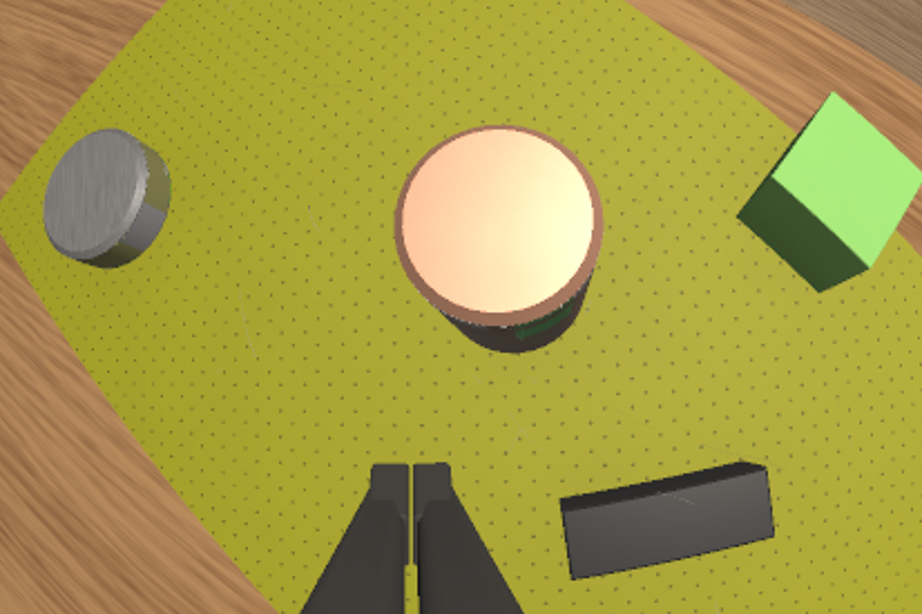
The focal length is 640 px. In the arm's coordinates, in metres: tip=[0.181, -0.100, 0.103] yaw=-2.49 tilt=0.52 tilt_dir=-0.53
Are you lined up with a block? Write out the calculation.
Block: pixel (666, 519)
Going straight down, the gripper lands at: (491, 442)
Gap right in the picture ≈ 0.080 m
Gap up in the picture ≈ -0.033 m
Picture right, in the arm's axes = (cos(yaw), sin(yaw)) = (cos(-2.49), sin(-2.49)) = (-0.795, -0.606)
Picture up, in the arm's axes = (-sin(yaw), cos(yaw)) = (0.606, -0.795)
Move = gap right × picture right + gap up × picture up = 0.080 × (-0.795, -0.606) + (-0.033) × (0.606, -0.795) = (-0.084, -0.022) m
Goal = tip + move = (0.181, -0.100) + (-0.084, -0.022) = (0.097, -0.122) m
Distance to move = √((-0.084)² + (-0.022)²) = 0.087 m
Lined up (within 0.02 m)? 0.087 ≥ 0.02, so no
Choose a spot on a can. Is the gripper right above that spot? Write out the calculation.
Can: pixel (501, 235)
Going straight down, the gripper lands at: (491, 442)
Gap right in the picture ≈ 0.014 m
Gap up in the picture ≈ 0.075 m
Picture right, in the arm's axes = (cos(yaw), sin(yaw)) = (cos(-2.49), sin(-2.49)) = (-0.795, -0.606)
Picture up, in the arm's axes = (-sin(yaw), cos(yaw)) = (0.606, -0.795)
Move = gap right × picture right + gap up × picture up = 0.014 × (-0.795, -0.606) + 0.075 × (0.606, -0.795) = (0.034, -0.068) m
Goal = tip + move = (0.181, -0.100) + (0.034, -0.068) = (0.215, -0.168) m
Distance to move = √(0.034² + (-0.068)²) = 0.076 m
Lined up (within 0.02 m)? 0.076 ≥ 0.02, so no
